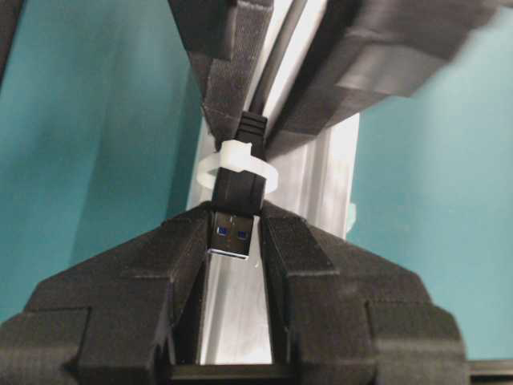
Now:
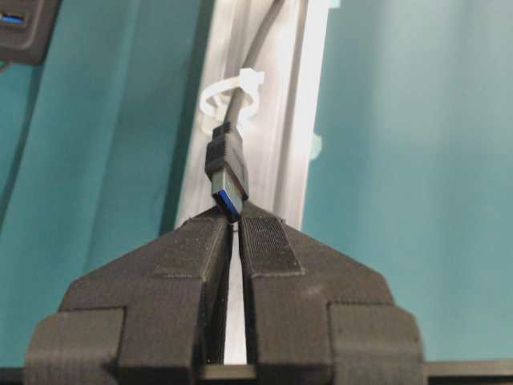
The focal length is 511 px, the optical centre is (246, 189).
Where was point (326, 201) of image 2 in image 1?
hidden
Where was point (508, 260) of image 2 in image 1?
out of view
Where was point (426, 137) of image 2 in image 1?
[492, 202]
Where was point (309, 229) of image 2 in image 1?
hidden
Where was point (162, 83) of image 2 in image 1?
[149, 130]
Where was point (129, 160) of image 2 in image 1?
[104, 235]
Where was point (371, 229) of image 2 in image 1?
hidden
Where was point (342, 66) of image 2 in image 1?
[383, 108]
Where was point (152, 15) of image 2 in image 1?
[138, 40]
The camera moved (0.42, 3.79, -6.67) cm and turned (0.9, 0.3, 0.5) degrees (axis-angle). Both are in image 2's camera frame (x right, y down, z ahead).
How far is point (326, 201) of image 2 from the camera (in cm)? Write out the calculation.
In image 1: hidden, so can't triangulate
Depth by eye ≈ 27.8 cm
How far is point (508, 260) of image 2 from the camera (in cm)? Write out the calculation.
In image 1: out of view, so can't triangulate
Depth by eye ≈ 27.9 cm
